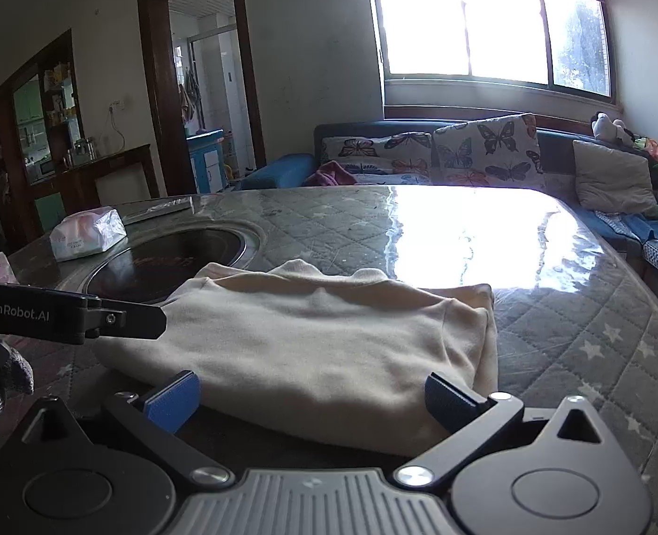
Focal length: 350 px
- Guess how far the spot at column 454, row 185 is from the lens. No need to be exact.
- Around 1.7 metres.
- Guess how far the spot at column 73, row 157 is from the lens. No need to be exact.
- Around 2.0 metres.
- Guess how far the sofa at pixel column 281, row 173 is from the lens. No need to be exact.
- Around 1.5 metres.
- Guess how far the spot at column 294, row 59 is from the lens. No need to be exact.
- Around 1.8 metres.
